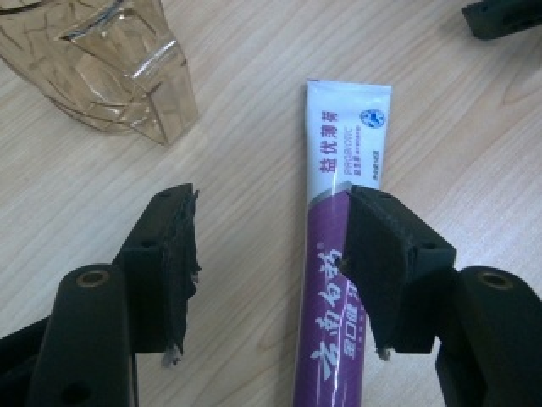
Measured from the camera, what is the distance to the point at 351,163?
18.4 centimetres

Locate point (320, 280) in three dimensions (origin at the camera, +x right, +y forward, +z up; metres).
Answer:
(0.022, 0.165, -0.034)

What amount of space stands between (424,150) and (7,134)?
236mm

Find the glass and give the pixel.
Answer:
[107,70]

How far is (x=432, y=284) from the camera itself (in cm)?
7.7

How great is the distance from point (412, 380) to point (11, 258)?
0.21 metres

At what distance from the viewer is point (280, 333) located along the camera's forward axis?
0.600 ft

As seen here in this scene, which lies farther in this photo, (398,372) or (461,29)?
(461,29)

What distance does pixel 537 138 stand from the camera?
21.1 centimetres

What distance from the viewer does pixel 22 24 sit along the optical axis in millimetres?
110

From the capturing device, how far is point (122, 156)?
0.655 ft

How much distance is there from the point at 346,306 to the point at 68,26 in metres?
0.15

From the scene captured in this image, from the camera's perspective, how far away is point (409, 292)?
3.06 inches

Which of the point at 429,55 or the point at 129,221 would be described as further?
the point at 429,55

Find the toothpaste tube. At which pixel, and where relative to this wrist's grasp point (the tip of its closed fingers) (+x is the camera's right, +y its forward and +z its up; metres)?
(342, 161), offset (0.036, 0.069, 0.028)

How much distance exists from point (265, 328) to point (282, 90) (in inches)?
5.11

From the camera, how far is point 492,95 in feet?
0.71

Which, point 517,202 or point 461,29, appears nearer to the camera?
point 517,202

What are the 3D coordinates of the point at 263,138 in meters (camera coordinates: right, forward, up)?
(-0.005, 0.205, 0.036)
